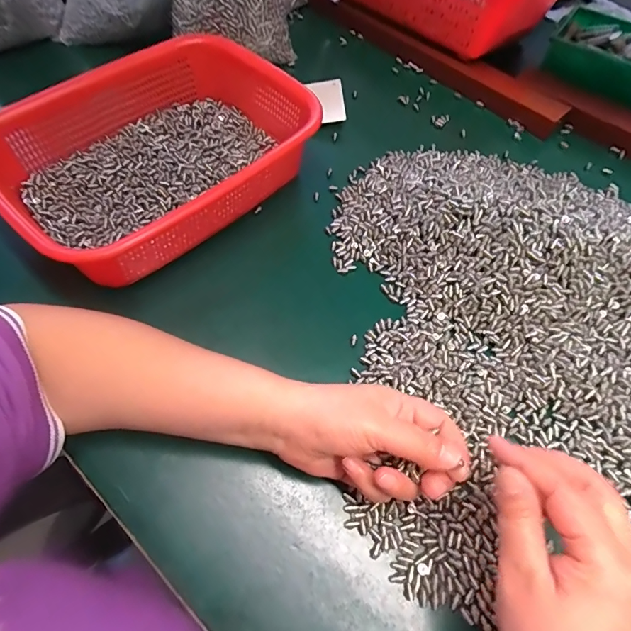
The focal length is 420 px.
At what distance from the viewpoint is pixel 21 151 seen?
16.05 inches

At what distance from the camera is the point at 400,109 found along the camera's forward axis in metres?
0.53

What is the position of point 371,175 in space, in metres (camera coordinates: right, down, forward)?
(0.060, -0.151, 0.454)

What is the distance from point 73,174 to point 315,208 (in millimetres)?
255

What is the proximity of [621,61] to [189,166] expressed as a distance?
1.702 ft

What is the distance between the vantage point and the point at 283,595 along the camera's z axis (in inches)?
10.50

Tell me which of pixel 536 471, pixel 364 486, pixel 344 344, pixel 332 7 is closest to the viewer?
pixel 536 471

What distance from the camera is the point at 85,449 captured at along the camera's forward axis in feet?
0.97

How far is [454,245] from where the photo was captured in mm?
387

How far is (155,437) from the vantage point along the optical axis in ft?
1.01

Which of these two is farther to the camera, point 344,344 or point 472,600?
point 344,344

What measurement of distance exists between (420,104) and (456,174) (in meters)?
0.16

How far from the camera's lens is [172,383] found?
26.3 centimetres

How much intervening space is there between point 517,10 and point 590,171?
0.669ft

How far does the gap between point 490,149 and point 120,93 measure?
42.2 centimetres

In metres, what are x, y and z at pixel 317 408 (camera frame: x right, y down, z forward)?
(0.001, 0.057, 0.262)

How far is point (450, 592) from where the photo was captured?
0.27m

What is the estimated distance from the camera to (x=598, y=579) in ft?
0.65

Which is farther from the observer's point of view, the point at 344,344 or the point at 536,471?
the point at 344,344

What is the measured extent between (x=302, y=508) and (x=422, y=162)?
1.207 feet

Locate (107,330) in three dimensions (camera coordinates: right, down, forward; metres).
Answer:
(-0.145, 0.010, 0.285)

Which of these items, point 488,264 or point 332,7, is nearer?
point 488,264

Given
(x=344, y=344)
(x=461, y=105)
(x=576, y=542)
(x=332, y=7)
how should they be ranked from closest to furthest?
1. (x=576, y=542)
2. (x=344, y=344)
3. (x=461, y=105)
4. (x=332, y=7)
